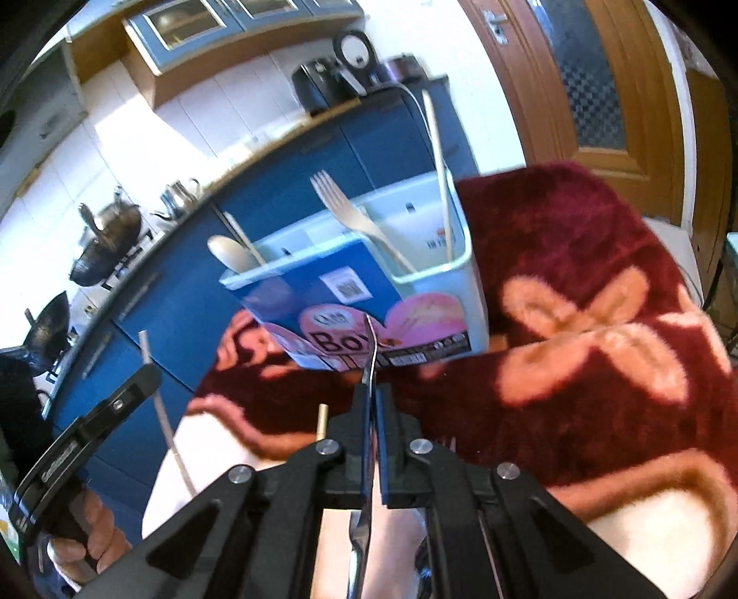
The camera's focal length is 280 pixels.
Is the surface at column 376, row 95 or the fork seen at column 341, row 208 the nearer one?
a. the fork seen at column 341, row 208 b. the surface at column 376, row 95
a.
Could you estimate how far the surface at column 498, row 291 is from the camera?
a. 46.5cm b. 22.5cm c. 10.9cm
b.
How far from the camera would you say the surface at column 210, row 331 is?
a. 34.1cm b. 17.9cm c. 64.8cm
c.
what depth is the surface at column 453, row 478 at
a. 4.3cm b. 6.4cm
b.
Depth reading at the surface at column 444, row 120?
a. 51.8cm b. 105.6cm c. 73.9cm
b.
